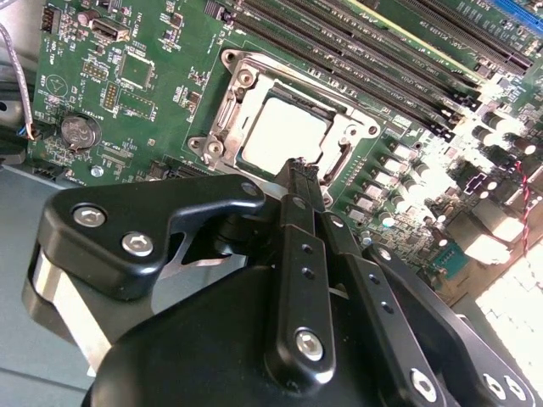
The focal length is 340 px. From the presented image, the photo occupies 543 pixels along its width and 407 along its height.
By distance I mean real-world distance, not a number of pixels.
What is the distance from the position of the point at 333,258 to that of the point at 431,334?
0.035m

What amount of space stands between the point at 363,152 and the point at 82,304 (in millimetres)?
181

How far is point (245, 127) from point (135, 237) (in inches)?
5.25

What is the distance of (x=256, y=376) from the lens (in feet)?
0.200

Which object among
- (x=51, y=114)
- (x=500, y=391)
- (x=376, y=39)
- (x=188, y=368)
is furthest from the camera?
(x=51, y=114)

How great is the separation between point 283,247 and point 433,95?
15.2cm

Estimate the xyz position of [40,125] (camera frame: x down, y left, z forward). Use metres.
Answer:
(-0.046, 0.140, 0.202)

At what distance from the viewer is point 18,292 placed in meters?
0.154

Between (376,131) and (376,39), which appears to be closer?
(376,39)

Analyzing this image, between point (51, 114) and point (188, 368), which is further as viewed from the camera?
point (51, 114)

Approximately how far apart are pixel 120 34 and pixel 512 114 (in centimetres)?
22.5

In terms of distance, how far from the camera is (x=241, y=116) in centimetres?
19.2

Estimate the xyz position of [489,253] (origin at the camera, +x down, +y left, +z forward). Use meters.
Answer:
(0.034, -0.141, 0.215)

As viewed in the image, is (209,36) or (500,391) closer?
(500,391)

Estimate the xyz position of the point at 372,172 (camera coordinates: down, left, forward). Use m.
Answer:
(-0.019, -0.066, 0.215)

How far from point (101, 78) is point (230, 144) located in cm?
8.2

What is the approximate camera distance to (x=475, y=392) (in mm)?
78

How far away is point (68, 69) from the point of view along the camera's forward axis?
187mm

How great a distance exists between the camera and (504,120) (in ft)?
0.631

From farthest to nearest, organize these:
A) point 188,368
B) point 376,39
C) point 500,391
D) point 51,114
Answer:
1. point 51,114
2. point 376,39
3. point 500,391
4. point 188,368

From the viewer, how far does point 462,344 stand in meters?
0.088

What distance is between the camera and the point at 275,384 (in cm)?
6.1

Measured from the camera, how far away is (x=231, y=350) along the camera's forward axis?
0.063 meters
